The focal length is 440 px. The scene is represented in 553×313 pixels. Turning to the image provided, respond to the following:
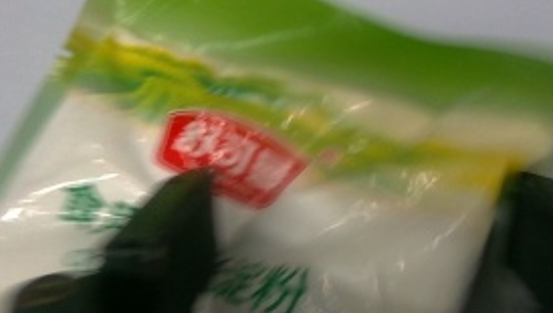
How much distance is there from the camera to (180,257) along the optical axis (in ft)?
0.235

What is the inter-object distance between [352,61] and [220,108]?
1.33 inches

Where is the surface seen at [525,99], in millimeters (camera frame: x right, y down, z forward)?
(60, -14, 101)

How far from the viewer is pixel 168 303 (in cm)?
6.6

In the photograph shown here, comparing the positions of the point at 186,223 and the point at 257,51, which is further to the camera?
the point at 257,51

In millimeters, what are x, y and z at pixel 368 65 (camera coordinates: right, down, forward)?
(22, -22, 106)

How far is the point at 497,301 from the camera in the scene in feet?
0.296

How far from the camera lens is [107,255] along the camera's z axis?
0.065 m

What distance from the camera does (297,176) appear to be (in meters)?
0.091

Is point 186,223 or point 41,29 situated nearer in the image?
point 186,223

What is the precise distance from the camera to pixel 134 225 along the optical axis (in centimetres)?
7.3

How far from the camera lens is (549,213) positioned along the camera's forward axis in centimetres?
7.1

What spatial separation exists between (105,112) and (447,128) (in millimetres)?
90

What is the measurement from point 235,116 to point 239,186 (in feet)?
0.053

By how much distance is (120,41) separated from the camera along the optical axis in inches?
5.38

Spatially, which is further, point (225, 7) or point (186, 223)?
point (225, 7)

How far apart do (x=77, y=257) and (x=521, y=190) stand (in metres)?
0.094

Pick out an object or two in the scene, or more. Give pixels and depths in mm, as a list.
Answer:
- bag [346, 188]: 89 mm
